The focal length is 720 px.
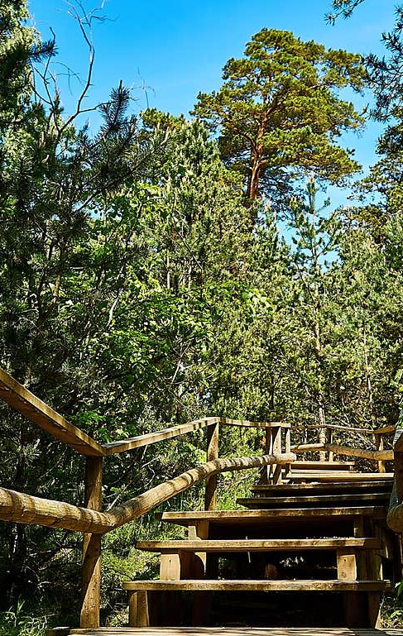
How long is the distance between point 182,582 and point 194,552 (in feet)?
1.93

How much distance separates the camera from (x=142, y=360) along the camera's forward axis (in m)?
7.54

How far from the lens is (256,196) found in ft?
72.0

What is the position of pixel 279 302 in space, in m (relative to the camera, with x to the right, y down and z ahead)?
(1.43, -0.27, 13.32)

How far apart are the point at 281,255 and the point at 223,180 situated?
8.31 ft

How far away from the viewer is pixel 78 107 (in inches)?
275

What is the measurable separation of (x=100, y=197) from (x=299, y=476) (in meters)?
5.56

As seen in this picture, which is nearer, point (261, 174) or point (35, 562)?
point (35, 562)

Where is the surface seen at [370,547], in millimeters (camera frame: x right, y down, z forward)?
(997, 1354, 4075)

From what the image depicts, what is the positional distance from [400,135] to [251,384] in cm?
573

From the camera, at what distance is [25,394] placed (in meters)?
3.06

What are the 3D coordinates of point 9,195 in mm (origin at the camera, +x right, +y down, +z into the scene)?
(-1440, -901, 5636)

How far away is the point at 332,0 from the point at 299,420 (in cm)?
847

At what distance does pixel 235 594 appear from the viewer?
613cm

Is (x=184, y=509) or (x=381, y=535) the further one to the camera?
(x=184, y=509)

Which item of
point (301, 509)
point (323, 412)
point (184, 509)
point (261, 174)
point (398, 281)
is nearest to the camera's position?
point (301, 509)

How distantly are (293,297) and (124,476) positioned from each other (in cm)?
720

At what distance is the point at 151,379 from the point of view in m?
7.66

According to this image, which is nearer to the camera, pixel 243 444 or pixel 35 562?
pixel 35 562

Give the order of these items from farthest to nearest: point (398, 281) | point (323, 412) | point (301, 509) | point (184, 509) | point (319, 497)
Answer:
point (323, 412)
point (398, 281)
point (184, 509)
point (319, 497)
point (301, 509)

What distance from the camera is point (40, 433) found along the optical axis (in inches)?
219

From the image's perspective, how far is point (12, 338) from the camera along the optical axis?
5.29 metres

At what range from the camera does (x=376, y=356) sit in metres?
11.6
